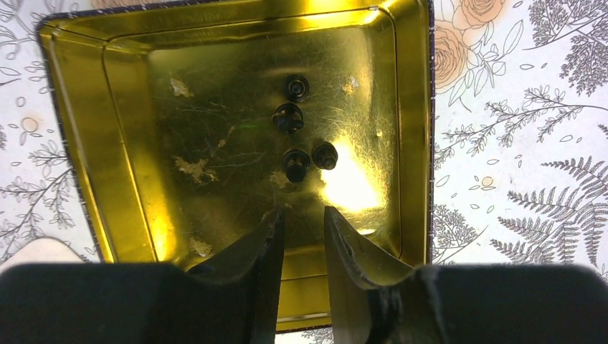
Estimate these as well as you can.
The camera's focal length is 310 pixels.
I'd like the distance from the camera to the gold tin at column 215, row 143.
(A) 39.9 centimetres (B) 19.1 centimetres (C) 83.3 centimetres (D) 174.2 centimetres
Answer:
(B)
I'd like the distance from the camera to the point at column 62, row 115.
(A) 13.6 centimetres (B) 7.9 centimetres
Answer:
(A)
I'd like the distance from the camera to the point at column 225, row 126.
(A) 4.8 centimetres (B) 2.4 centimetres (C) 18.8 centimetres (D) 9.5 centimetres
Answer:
(C)
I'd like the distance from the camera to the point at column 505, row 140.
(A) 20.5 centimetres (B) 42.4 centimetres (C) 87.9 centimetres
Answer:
(A)
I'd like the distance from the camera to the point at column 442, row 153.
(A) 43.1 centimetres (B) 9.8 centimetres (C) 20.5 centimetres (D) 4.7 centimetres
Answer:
(C)
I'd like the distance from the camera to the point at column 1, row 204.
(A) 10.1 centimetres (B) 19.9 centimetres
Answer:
(B)
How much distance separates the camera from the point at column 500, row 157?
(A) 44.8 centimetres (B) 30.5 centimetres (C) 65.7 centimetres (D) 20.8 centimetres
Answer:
(D)
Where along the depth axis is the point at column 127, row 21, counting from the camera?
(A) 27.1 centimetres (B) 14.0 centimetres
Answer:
(B)
